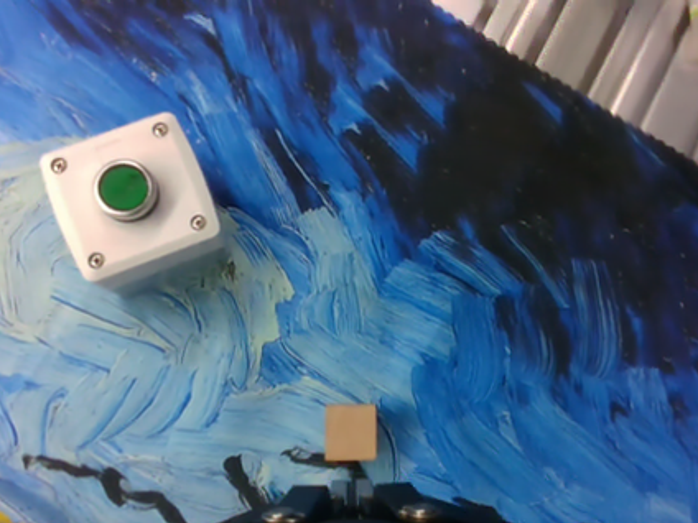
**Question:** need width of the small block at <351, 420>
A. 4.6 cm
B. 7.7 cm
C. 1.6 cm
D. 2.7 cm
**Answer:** D

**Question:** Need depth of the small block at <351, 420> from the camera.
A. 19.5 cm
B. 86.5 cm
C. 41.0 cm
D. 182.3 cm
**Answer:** C

